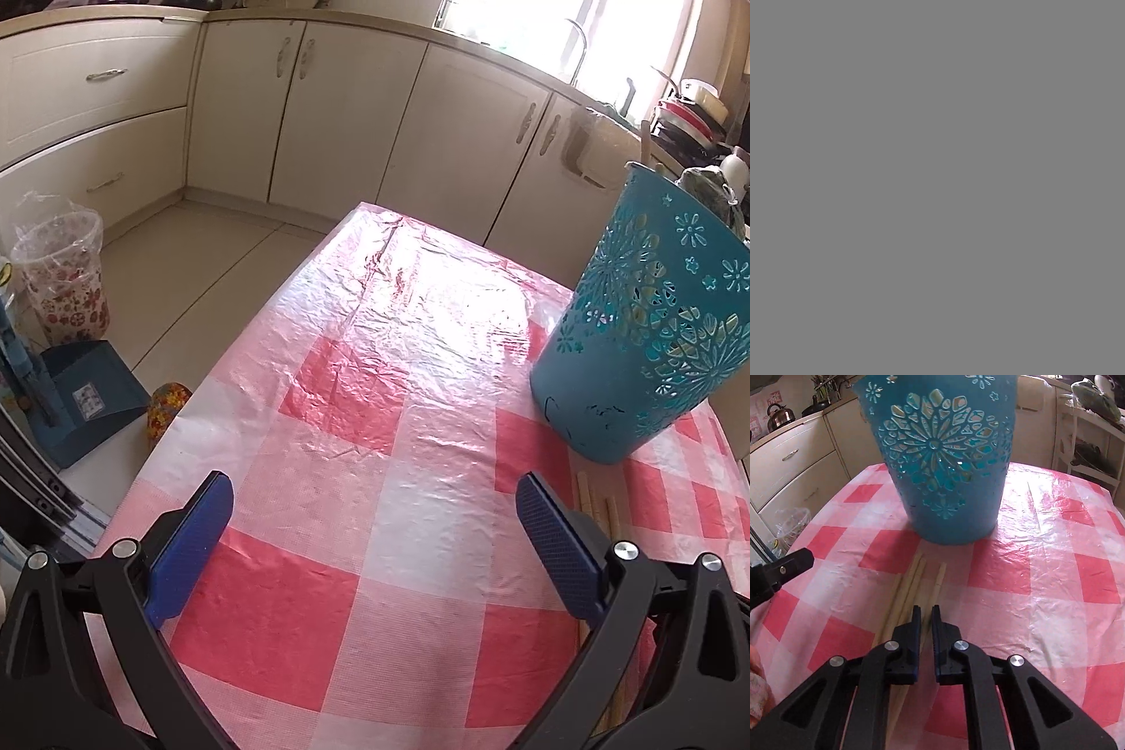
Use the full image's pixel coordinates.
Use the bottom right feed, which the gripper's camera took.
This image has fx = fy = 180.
Is the red-and-white checked table @ <1057, 577> less than 33 cm away from where the picture was taken? Write 1 for yes and 0 for no.
1
At what distance from the camera does the teal cut-out basket @ <944, 461> appear? I need it in centimetres. Number only.
10.1
Compared with the point at <856, 668>, is the point at <892, 610> farther from the camera? Write 1 for yes and 0 for no.
1
please estimate depth for the point at <943, 604>
I need it in centimetres. Number only.
13.4
In the actual world, the point at <892, 610> is how far from the red-and-white checked table @ <1057, 577>? I need it in centimetres. Number only.
14.6
Give an estimate of the distance between the teal cut-out basket @ <944, 461> and the point at <795, 503>. I need it in centimetres. Number only.
116.5
